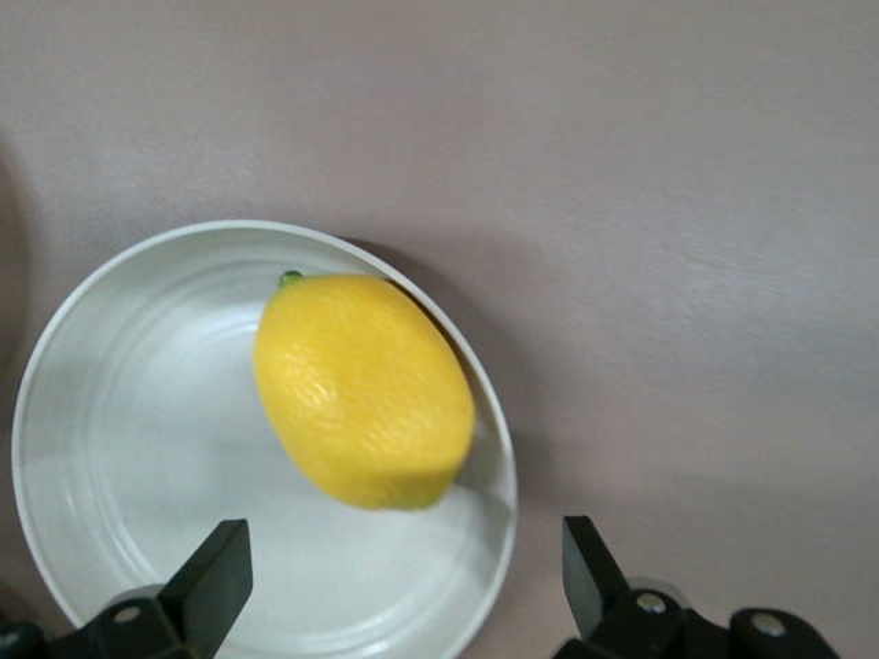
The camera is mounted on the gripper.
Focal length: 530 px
Does the lemon fit in 0.1 meters of space side to side? Answer yes or no.
yes
Distance of the lemon from the lens (m)? Number only.
0.154
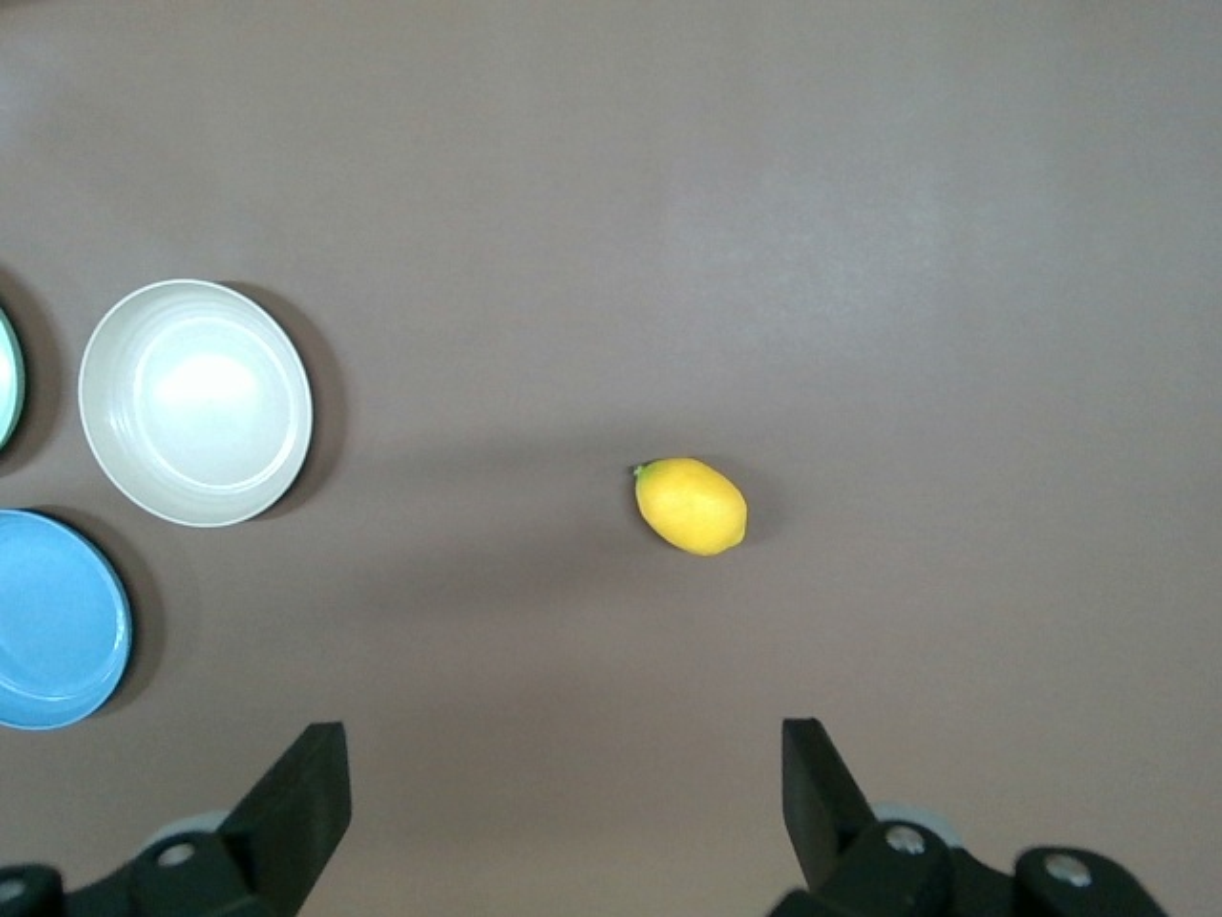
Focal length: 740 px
Distance of the lemon from the lens (m)? Number only.
0.527
